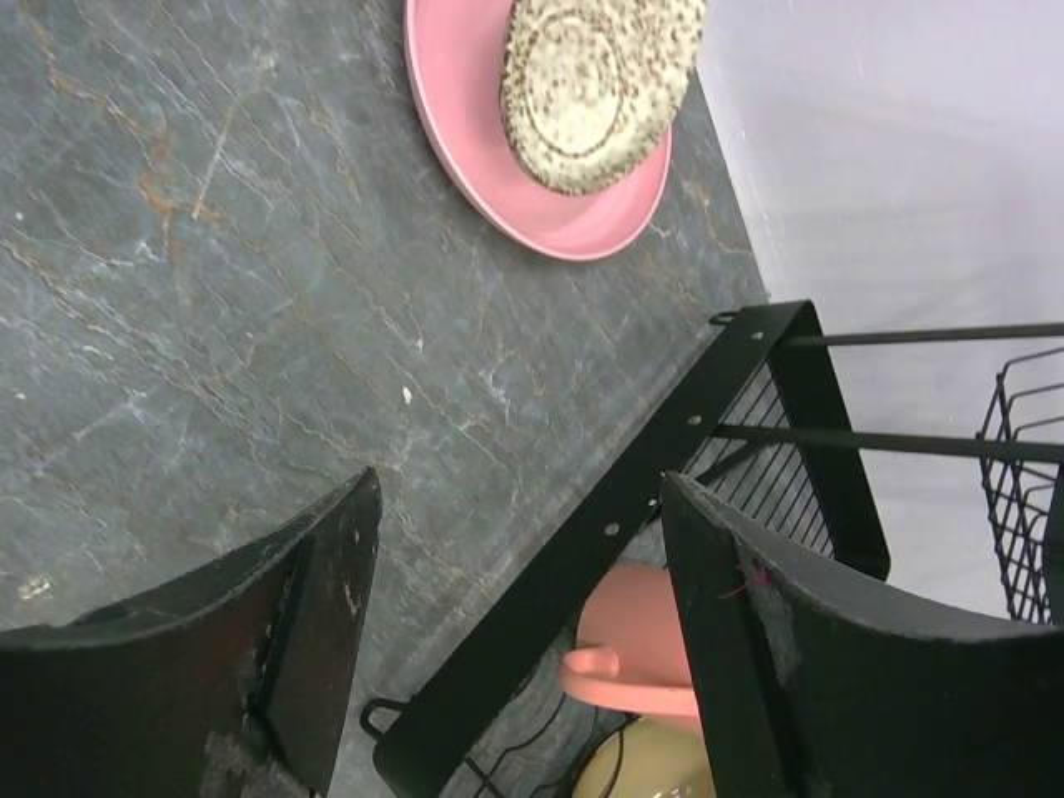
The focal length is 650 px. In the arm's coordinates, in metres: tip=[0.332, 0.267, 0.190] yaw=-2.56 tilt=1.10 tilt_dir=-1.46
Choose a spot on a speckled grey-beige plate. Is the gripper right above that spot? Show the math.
Speckled grey-beige plate: at (596, 70)
Spot straight below the gripper: (253, 467)
Offset right in the image ≈ 0.143 m
Offset up in the image ≈ 0.199 m
Image right, in the arm's axes = (cos(yaw), sin(yaw)) = (cos(-2.56), sin(-2.56)) = (-0.836, -0.549)
Image up, in the arm's axes = (-sin(yaw), cos(yaw)) = (0.549, -0.836)
Move = offset right * image right + offset up * image up = 0.143 * (-0.836, -0.549) + 0.199 * (0.549, -0.836) = (-0.010, -0.245) m
Target = tip + move = (0.332, 0.267) + (-0.010, -0.245) = (0.322, 0.022) m
Distance to move = sqrt((-0.010)^2 + (-0.245)^2) = 0.245 m
Lined up (within 0.02 m)? 0.245 >= 0.02, so no
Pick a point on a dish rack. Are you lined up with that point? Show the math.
Dish rack: at (762, 433)
Spot straight below the gripper: (253, 467)
Offset right in the image ≈ 0.241 m
Offset up in the image ≈ 0.013 m
Image right, in the arm's axes = (cos(yaw), sin(yaw)) = (cos(-2.56), sin(-2.56)) = (-0.836, -0.549)
Image up, in the arm's axes = (-sin(yaw), cos(yaw)) = (0.549, -0.836)
Move = offset right * image right + offset up * image up = 0.241 * (-0.836, -0.549) + 0.013 * (0.549, -0.836) = (-0.194, -0.143) m
Target = tip + move = (0.332, 0.267) + (-0.194, -0.143) = (0.138, 0.124) m
Distance to move = sqrt((-0.194)^2 + (-0.143)^2) = 0.241 m
Lined up (within 0.02 m)? 0.241 >= 0.02, so no
